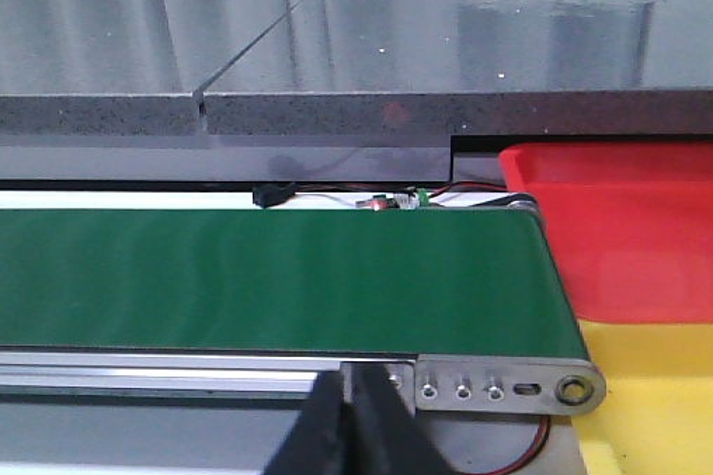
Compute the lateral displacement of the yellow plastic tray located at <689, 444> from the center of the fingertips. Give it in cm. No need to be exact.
17 centimetres to the right or so.
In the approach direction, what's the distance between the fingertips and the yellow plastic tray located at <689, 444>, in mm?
Looks like 188 millimetres.
